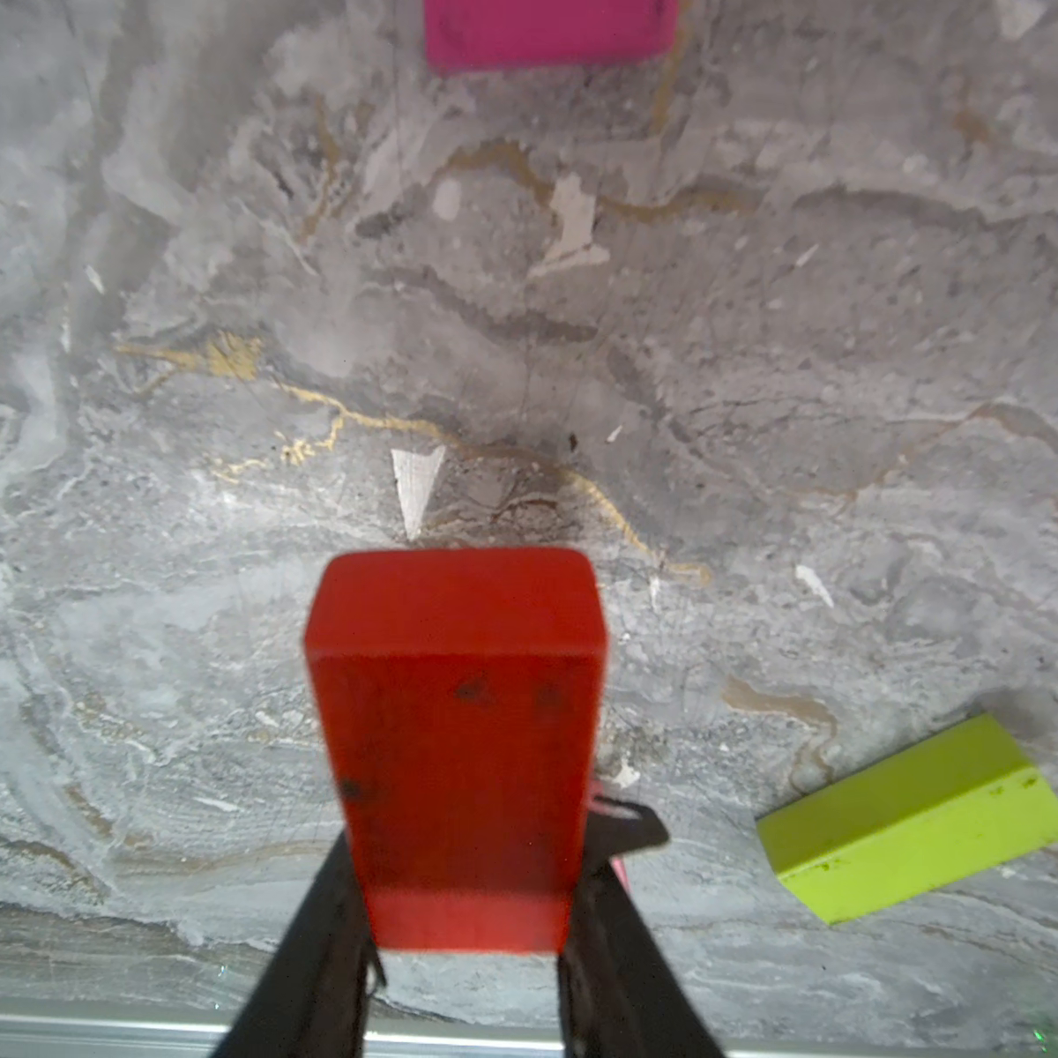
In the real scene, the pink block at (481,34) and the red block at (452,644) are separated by 6.3 centimeters, point to point.
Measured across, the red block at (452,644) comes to 2.7 centimeters.
